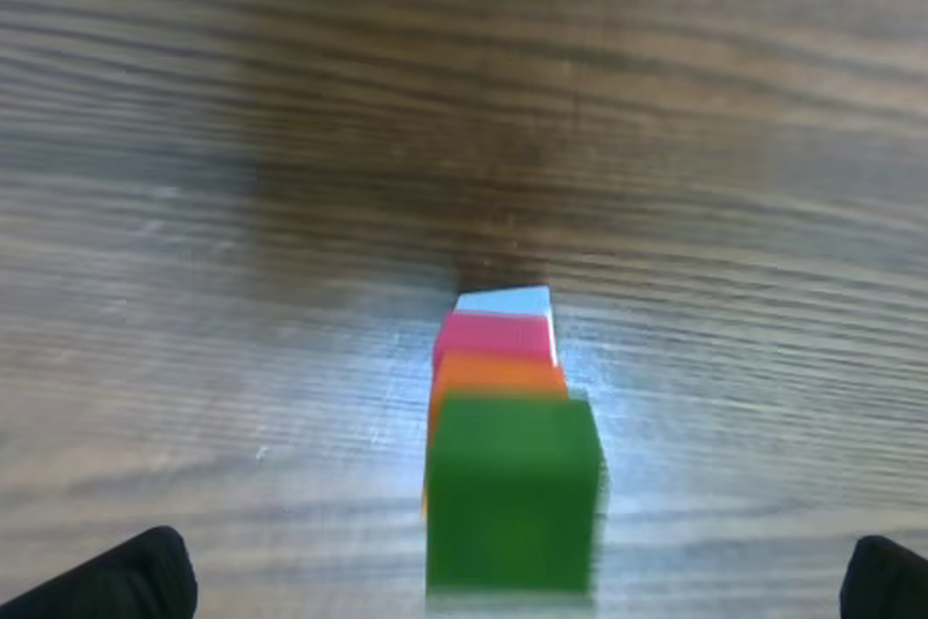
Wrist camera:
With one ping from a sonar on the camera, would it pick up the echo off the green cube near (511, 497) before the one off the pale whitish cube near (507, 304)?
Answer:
yes
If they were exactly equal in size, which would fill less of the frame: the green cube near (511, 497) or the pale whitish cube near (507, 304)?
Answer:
the pale whitish cube
